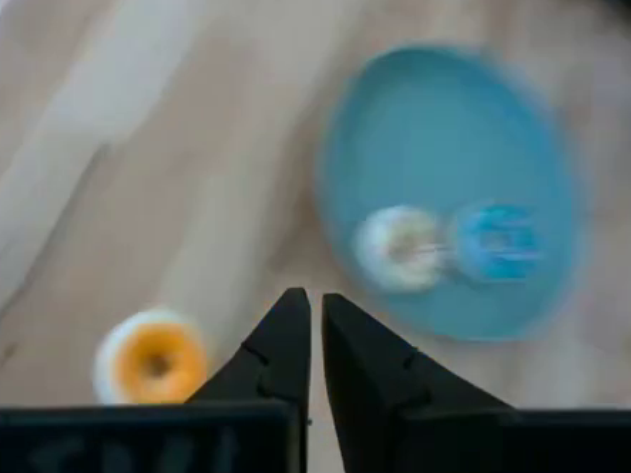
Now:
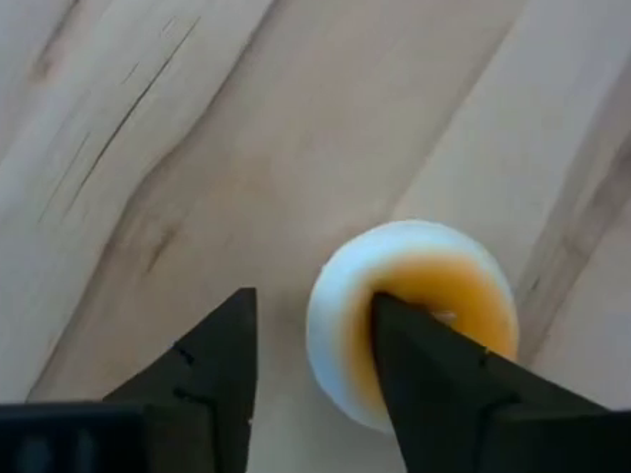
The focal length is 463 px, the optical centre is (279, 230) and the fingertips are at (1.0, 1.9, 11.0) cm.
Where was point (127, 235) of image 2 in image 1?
out of view
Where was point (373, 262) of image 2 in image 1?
[130, 331]
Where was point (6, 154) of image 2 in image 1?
out of view
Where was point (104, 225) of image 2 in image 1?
out of view
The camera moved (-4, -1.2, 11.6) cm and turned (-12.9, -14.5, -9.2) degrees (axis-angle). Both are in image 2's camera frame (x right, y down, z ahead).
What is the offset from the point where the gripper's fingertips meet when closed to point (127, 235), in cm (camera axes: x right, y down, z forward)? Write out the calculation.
In image 1: out of view, so can't triangulate
Depth by eye ~ 11.1 cm
Right of the camera = (x - centre x) * depth / focal length = (127 - 279) * 11.1 / 463 = -3.6 cm
Down from the camera = (y - centre y) * depth / focal length = (235 - 230) * 11.1 / 463 = 0.1 cm
From the fingertips = (right, down, depth) - fingertips = (-3.6, 0.1, 11.1) - (1.0, 1.9, 11.0) = (-4.6, -1.8, 0.1) cm
Would closing now pinch that exact spot? maybe
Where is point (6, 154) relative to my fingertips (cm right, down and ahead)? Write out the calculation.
In image 1: out of view, so can't triangulate
Depth by eye ~ 10.8 cm
Right of the camera = (x - centre x) * depth / focal length = (6 - 279) * 10.8 / 463 = -6.4 cm
Down from the camera = (y - centre y) * depth / focal length = (154 - 230) * 10.8 / 463 = -1.8 cm
From the fingertips = (right, down, depth) - fingertips = (-6.4, -1.8, 10.8) - (1.0, 1.9, 11.0) = (-7.4, -3.7, -0.2) cm
Would closing now pinch that exact spot? no
